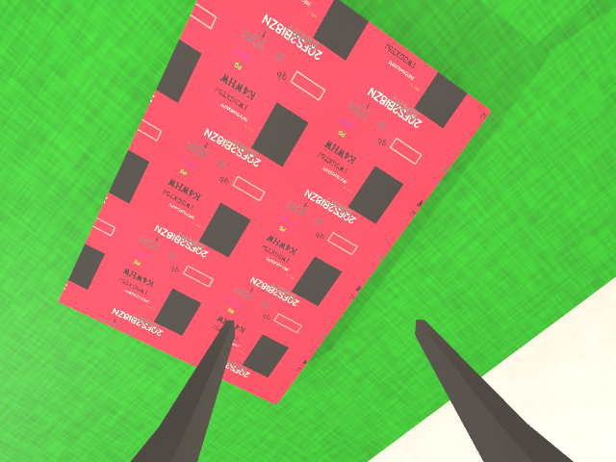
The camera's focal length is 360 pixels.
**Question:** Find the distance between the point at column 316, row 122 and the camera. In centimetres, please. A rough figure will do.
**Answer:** Close to 18 centimetres.

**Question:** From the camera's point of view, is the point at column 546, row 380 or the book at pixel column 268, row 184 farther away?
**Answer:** That would be the point at column 546, row 380.

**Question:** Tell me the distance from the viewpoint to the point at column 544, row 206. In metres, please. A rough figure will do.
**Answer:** That's 0.22 metres.

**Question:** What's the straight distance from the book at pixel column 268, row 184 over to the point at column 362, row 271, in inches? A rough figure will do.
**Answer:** Estimated: 3 inches.

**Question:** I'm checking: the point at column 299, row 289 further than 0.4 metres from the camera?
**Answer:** No

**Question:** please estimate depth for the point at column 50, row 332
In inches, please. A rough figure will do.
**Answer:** The depth is 9 inches.

